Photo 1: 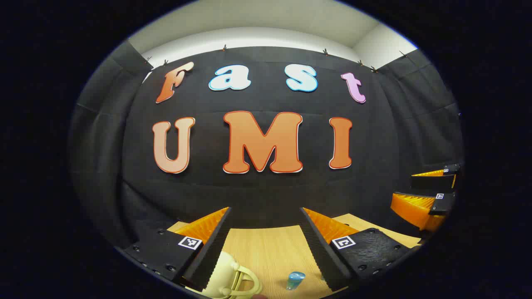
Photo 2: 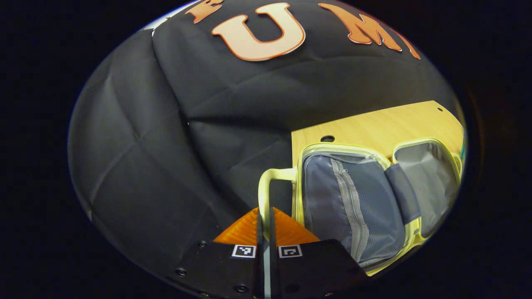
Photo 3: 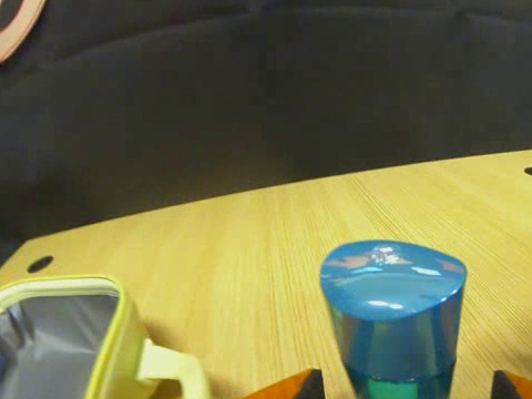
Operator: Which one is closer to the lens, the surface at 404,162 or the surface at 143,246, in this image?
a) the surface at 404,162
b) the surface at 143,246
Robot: b)
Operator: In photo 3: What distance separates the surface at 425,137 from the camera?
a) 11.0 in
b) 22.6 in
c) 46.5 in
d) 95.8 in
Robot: b)
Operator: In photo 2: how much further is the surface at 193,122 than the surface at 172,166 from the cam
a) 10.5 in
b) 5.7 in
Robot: b)
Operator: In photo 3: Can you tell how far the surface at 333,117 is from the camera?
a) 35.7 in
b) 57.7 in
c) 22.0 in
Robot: c)
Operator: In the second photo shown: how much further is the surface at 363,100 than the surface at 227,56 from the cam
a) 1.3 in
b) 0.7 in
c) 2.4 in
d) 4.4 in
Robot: c)
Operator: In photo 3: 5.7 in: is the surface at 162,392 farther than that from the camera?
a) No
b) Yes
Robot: b)
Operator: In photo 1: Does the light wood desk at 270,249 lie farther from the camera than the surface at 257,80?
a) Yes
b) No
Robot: b)
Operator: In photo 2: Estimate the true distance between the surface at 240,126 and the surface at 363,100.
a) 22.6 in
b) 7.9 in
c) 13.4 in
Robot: a)
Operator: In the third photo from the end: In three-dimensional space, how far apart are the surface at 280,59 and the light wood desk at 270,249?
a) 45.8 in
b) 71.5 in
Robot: a)
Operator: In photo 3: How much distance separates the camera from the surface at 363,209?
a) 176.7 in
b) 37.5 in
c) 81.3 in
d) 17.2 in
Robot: d)
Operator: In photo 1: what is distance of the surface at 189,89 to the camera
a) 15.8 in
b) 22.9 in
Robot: b)
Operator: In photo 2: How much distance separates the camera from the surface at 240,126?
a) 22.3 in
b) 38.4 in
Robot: a)
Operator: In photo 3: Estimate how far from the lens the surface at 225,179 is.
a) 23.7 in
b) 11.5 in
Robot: a)
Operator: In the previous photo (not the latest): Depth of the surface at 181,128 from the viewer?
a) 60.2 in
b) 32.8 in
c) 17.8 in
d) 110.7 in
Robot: c)
